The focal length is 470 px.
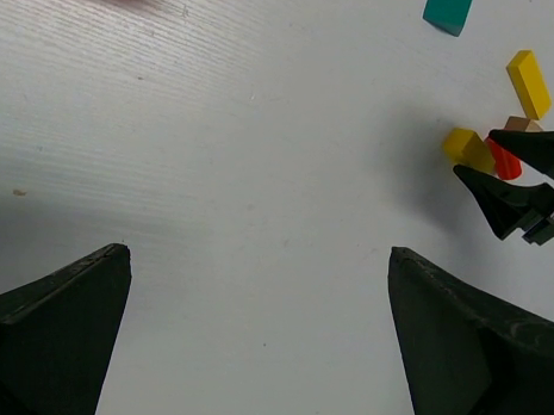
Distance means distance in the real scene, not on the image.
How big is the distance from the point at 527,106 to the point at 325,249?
0.276 meters

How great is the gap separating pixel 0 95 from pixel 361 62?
0.259 meters

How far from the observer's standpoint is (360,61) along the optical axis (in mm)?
377

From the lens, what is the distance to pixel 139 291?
0.336m

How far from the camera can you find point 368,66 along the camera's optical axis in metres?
0.383

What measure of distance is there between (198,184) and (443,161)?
0.253 meters

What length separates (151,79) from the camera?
11.82 inches

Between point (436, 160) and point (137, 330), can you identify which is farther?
point (436, 160)

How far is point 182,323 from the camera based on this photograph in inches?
14.19

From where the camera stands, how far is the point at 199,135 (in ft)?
1.071

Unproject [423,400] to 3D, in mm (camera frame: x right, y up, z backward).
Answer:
(35, -47, -113)

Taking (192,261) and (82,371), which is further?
(192,261)

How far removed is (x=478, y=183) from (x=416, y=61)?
0.395 ft

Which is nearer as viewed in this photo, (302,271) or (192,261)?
(192,261)

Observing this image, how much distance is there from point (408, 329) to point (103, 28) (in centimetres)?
25.0

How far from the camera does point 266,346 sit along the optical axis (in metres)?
0.408

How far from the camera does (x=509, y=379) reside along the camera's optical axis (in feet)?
0.235

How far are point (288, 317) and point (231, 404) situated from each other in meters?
0.090

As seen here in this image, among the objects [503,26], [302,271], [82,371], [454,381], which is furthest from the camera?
[503,26]

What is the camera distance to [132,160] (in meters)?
0.308

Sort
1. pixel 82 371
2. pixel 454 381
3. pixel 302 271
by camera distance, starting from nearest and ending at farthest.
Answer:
pixel 454 381
pixel 82 371
pixel 302 271

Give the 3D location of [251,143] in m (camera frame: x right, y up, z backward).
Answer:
(-0.019, 0.048, -0.348)

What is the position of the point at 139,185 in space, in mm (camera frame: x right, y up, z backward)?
(-93, 15, -315)
